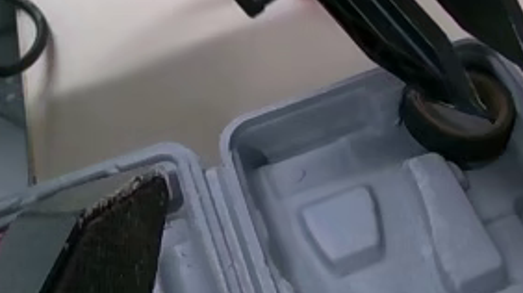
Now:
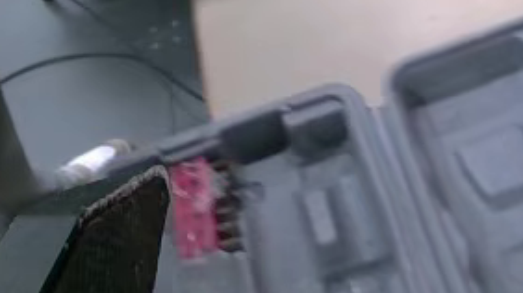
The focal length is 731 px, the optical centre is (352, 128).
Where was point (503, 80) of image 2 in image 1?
[348, 138]
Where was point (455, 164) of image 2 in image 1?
[297, 227]
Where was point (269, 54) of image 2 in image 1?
[103, 111]
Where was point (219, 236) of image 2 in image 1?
out of view
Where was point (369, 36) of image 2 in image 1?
[212, 91]
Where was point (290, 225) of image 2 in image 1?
out of view
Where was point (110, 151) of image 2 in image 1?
out of view
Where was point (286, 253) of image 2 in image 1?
out of view
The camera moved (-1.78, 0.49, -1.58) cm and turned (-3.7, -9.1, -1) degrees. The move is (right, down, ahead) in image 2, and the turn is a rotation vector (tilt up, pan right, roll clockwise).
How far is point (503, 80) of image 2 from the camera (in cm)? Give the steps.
Same point in image 1: (348, 138)
Lens distortion: small
With the camera's turn undone = (348, 138) rotated by (3.7, 9.1, 1) degrees = (465, 91)
Parallax in x = 465 − 503 = -38 px
Pixels from centre = 465 − 352 = 113 px
Depth = (focal length × move right − pixels from centre × move ahead) / parallax = (731 × (-1.78) − 113 × (-1.58)) / (-38) = (-1301.18 − (-178.54)) / (-38) = -1122.64 / (-38) = 29.5 cm
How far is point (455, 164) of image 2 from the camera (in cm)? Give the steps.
Same point in image 1: (297, 227)
Lens distortion: small
With the camera's turn undone = (297, 227) rotated by (3.7, 9.1, 1) degrees = (412, 179)
Parallax in x = 412 − 455 = -43 px
Pixels from centre = 412 − 352 = 60 px
Depth = (focal length × move right − pixels from centre × move ahead) / parallax = (731 × (-1.78) − 60 × (-1.58)) / (-43) = (-1301.18 − (-94.8)) / (-43) = -1206.38 / (-43) = 28.1 cm
